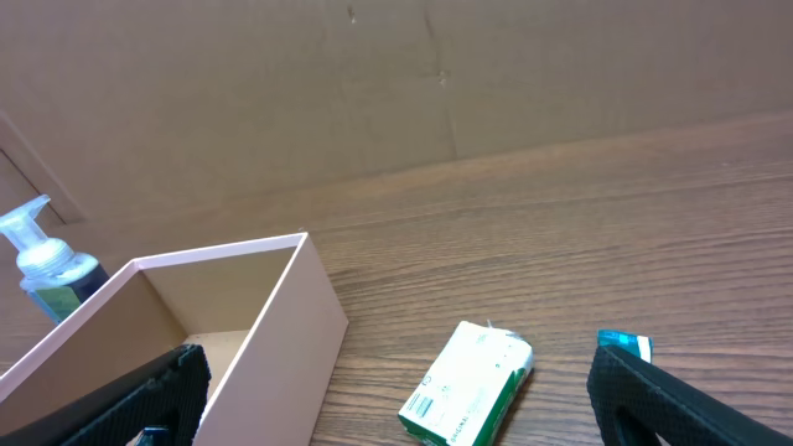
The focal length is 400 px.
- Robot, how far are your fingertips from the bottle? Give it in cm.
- about 44.8 centimeters
